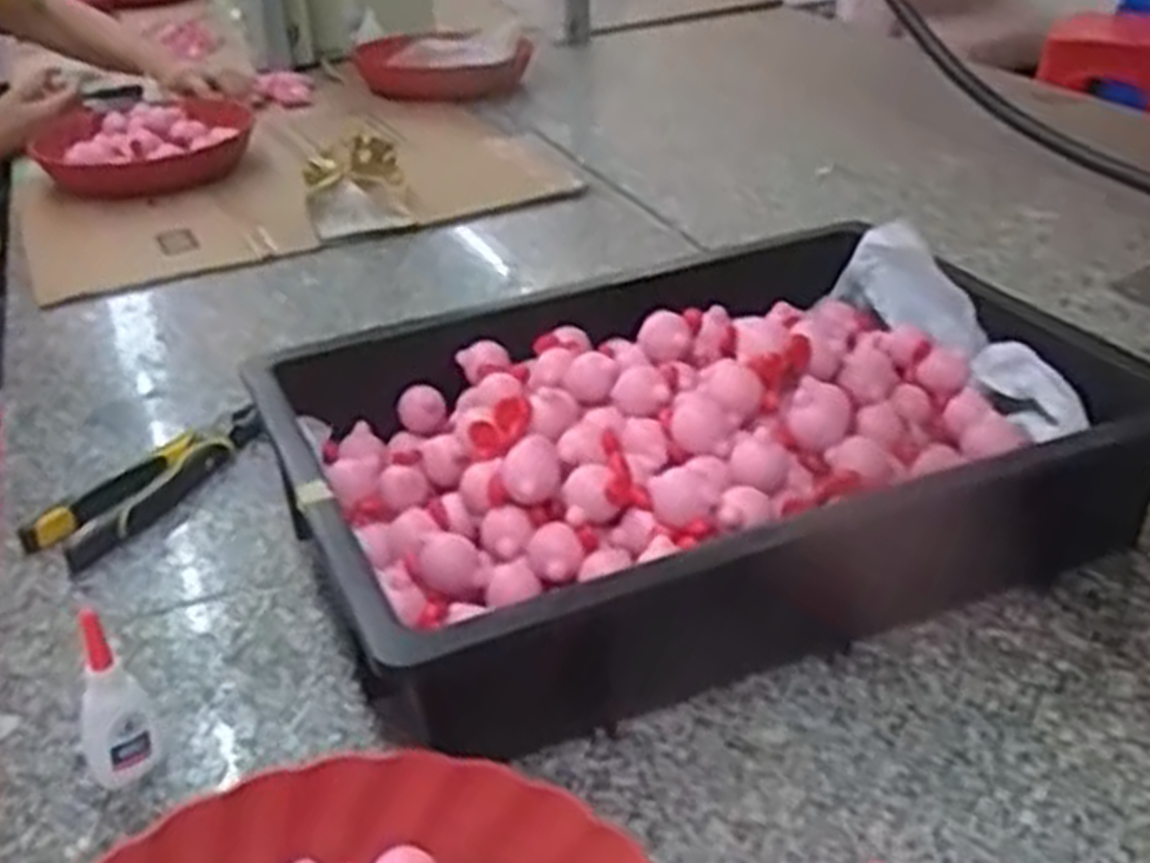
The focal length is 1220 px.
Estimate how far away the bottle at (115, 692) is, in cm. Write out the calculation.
Edges: (88, 607), (128, 785)
Actual size across the line of sight: about 8.3 cm
Size in the image = sqrt((128 - 88)^2 + (785 - 607)^2) = 182 px
Distance from the camera = focal length * actual size / size in the image = 1220 * 8.3 / 182 = 55.6 cm
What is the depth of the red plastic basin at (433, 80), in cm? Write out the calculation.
Edges: (353, 63), (528, 65)
Actual size across the line of sight: about 23.9 cm
Size in the image = sqrt((528 - 353)^2 + (65 - 63)^2) = 175 px
Distance from the camera = focal length * actual size / size in the image = 1220 * 23.9 / 175 = 166.6 cm
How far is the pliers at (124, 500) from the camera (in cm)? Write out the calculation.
Edges: (27, 553), (253, 404)
Actual size across the line of sight: about 17.6 cm
Size in the image = sqrt((253 - 27)^2 + (553 - 404)^2) = 271 px
Distance from the camera = focal length * actual size / size in the image = 1220 * 17.6 / 271 = 79.2 cm
